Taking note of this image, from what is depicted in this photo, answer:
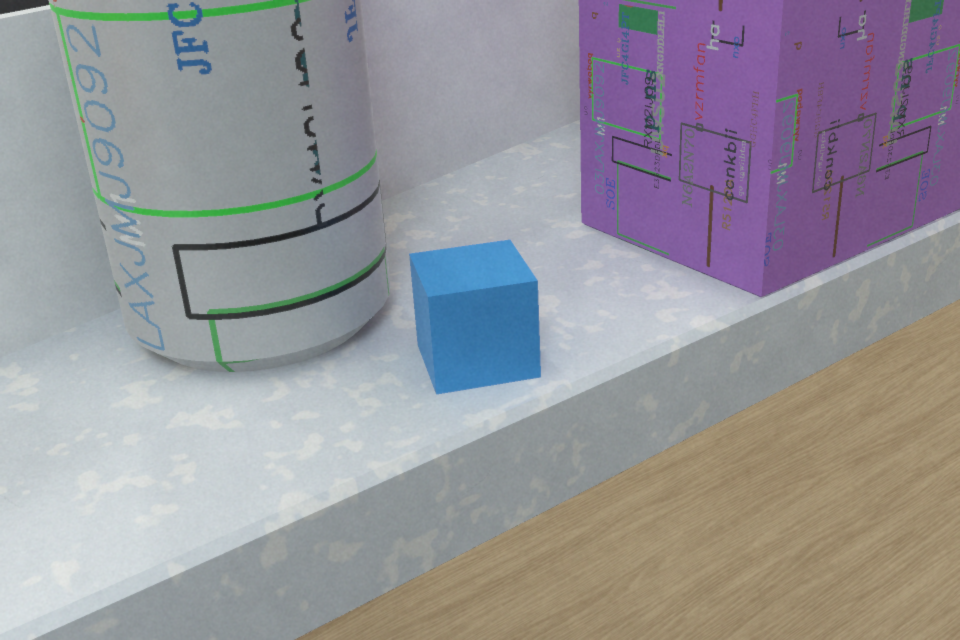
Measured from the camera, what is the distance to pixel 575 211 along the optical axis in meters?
0.314

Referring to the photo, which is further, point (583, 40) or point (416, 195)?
point (416, 195)

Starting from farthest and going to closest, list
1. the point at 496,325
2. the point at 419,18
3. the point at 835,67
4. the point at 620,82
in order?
the point at 419,18 → the point at 620,82 → the point at 835,67 → the point at 496,325

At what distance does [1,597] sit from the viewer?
175mm

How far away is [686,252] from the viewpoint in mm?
272

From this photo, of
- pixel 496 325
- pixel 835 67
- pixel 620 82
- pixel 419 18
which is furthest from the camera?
pixel 419 18

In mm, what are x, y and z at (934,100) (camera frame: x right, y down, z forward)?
(116, -56, 271)

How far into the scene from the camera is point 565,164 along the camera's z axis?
35.2cm

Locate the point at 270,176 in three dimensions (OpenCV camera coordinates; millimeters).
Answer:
(-42, -29, 214)

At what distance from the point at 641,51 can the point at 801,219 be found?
0.057m

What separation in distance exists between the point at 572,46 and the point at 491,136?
0.050m

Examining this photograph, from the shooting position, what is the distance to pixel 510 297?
0.218 metres

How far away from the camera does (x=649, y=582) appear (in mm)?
1439

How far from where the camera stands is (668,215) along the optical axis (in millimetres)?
273

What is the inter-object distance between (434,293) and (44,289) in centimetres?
10.3

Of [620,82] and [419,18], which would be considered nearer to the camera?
[620,82]

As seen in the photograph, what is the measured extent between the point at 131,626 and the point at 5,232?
109mm

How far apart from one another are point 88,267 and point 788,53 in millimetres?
173

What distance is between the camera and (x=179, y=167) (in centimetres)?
21.0

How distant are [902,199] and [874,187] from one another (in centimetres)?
1.5

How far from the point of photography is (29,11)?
0.236m

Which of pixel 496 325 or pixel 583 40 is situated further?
pixel 583 40

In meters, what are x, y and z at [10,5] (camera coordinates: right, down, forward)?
(-0.129, -0.086, 0.291)
